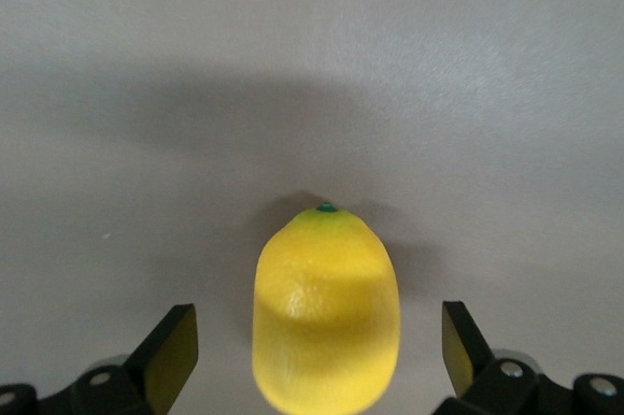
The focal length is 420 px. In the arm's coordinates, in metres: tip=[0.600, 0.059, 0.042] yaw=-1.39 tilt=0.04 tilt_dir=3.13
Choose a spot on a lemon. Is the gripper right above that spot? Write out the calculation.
Lemon: at (326, 308)
Spot straight below the gripper: (319, 310)
Gap right in the picture ≈ 0.004 m
Gap up in the picture ≈ 0.009 m
Picture right, in the arm's axes = (cos(yaw), sin(yaw)) = (cos(-1.39), sin(-1.39)) = (0.180, -0.984)
Picture up, in the arm's axes = (-sin(yaw), cos(yaw)) = (0.984, 0.180)
Move = gap right × picture right + gap up × picture up = 0.004 × (0.180, -0.984) + 0.009 × (0.984, 0.180) = (0.010, -0.002) m
Target = tip + move = (0.600, 0.059) + (0.010, -0.002) = (0.610, 0.057) m
Length of the move = √(0.010² + (-0.002)²) = 0.010 m
Lined up (within 0.02 m)? 0.010 < 0.02, so yes
